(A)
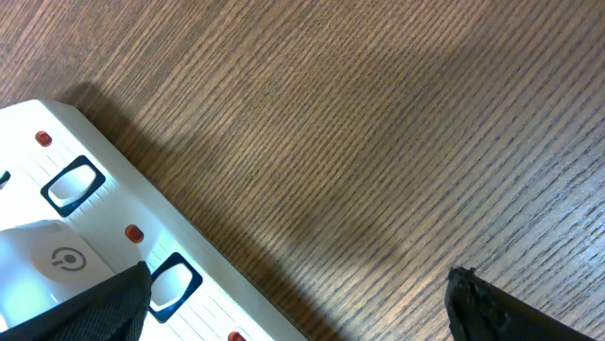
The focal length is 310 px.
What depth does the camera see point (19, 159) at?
4.5 in

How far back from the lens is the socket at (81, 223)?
4.4 in

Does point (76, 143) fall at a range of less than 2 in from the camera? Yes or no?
no

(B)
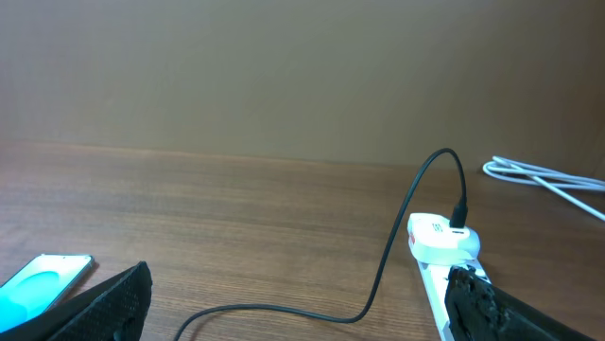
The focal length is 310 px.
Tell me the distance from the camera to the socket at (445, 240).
12.9 in

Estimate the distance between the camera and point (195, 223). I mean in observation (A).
5.1 in

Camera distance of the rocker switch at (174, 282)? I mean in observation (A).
4.3 in

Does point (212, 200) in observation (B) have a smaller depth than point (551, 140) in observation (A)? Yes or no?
no

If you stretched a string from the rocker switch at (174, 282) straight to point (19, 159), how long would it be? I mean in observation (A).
3.0 in

